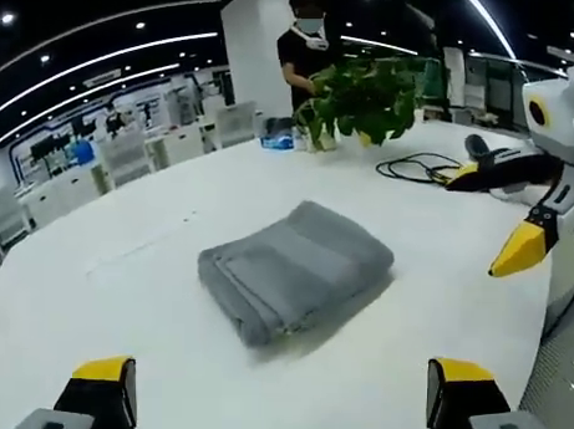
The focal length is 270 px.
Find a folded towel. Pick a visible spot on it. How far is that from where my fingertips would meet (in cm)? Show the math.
Where the fingertips would meet: at (289, 345), depth ≈ 12.4 cm
Folded towel: at (293, 267), depth ≈ 29.9 cm
Ahead = object depth - fingertip depth = 29.9 - 12.4 = 17.5 cm
Right of the fingertips ≈ 0.1 cm
Down from the fingertips ≈ -2.3 cm
Distance = √(ahead² + right² + down²) = √(17.5² + 0.1² + (-2.3)²) = 17.7 cm
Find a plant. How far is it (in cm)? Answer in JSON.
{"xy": [361, 96], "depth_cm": 60.2}
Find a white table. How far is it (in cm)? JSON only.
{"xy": [153, 413], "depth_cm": 18.7}
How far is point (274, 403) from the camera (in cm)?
19.9
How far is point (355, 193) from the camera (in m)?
0.540
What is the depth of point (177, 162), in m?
2.521
